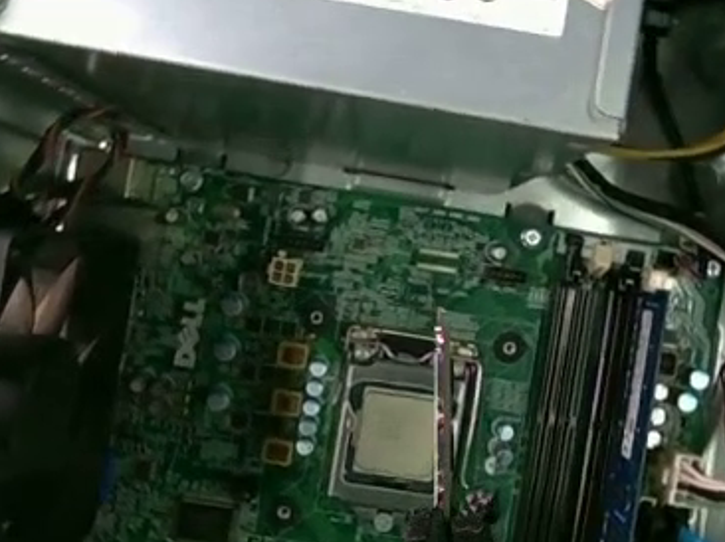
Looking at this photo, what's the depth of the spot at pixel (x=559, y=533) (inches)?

11.8 inches.

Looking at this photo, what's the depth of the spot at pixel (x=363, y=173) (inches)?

12.1 inches.

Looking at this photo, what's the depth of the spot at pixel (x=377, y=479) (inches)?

11.8 inches.

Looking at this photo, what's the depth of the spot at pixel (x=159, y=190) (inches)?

11.9 inches.

